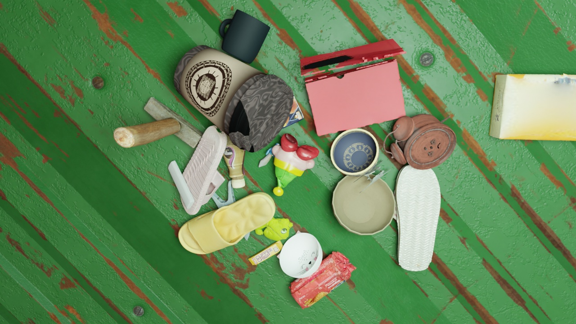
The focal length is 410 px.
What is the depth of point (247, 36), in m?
0.905
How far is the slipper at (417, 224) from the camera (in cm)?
100.7
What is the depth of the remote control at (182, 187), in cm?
101.8
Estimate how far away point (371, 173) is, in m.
0.942
